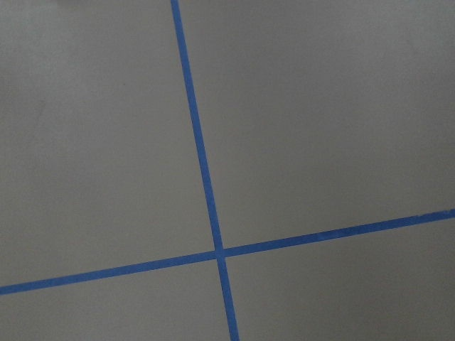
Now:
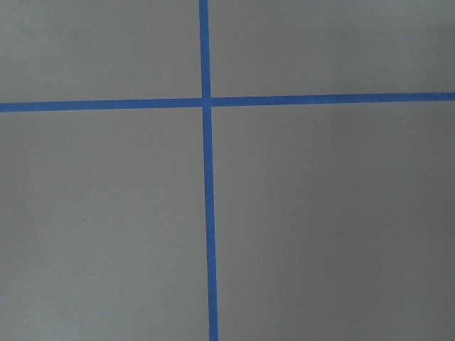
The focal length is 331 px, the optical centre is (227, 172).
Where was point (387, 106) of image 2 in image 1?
[397, 232]
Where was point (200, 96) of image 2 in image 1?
[212, 249]
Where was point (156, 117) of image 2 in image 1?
[174, 275]
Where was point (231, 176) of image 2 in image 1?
[254, 324]
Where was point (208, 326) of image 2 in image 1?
out of view
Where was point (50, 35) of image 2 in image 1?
[72, 212]
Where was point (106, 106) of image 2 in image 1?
[127, 272]
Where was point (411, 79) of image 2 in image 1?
[416, 201]
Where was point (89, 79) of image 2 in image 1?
[110, 247]
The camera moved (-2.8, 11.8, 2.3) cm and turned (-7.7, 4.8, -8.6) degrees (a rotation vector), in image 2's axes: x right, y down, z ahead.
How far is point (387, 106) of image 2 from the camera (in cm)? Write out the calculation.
Match in image 1: (397, 232)
Lens distortion: small
Corrected for the turn = (397, 232) rotated by (7.7, -4.8, 8.6) degrees = (354, 207)
Disparity in y = 207 - 106 = 101 px
Pixels from centre = 207 - 172 = 35 px
Depth = (focal length * move down - pixels from centre * move ahead) / disparity = (331 * 11.8 - 35 * 2.3) / 101 = (3905.8 - 80.5) / 101 = 3825.3 / 101 = 37.9 cm
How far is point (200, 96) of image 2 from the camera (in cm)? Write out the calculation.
Match in image 1: (212, 249)
Lens distortion: small
Corrected for the turn = (212, 249) rotated by (7.7, -4.8, 8.6) degrees = (177, 199)
Disparity in y = 199 - 96 = 103 px
Pixels from centre = 199 - 172 = 27 px
Depth = (focal length * move down - pixels from centre * move ahead) / disparity = (331 * 11.8 - 27 * 2.3) / 103 = (3905.8 - 62.1) / 103 = 3843.7 / 103 = 37.3 cm
